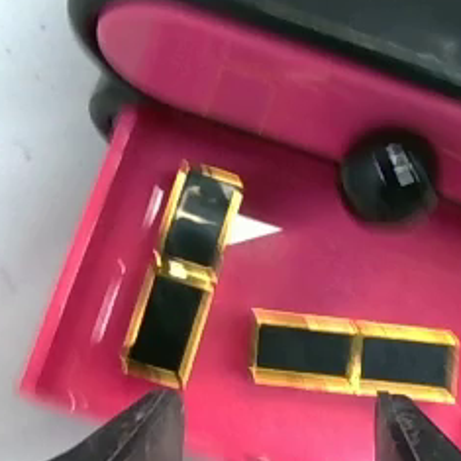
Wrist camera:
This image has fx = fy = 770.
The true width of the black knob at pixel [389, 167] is 26 millimetres.
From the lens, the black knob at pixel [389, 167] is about 210 millimetres away.
